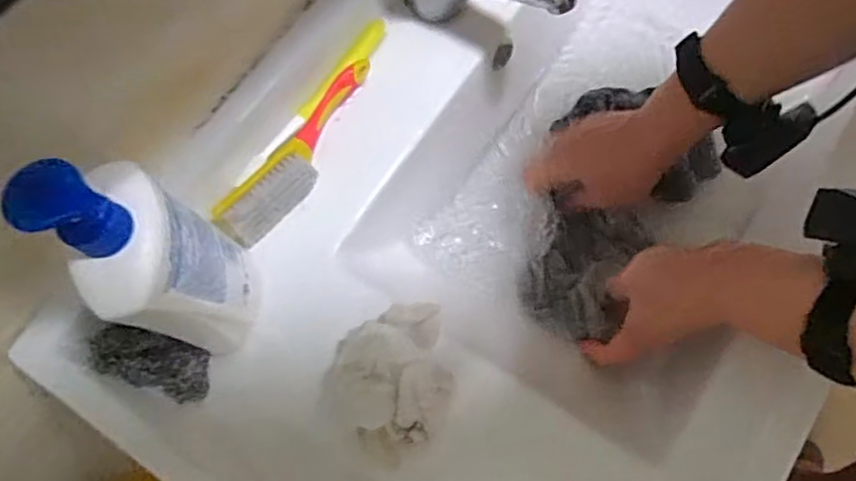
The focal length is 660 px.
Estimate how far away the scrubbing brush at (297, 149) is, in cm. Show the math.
Opposite edges: (385, 32), (221, 230)
Actual span across the line of sight ≈ 20.1 cm
Apparent span = √((385 - 221)² + (230 - 32)²) = 257 px
Distance = focal length · actual span / apparent span = 660 · 20.1 / 257 = 51.6 cm
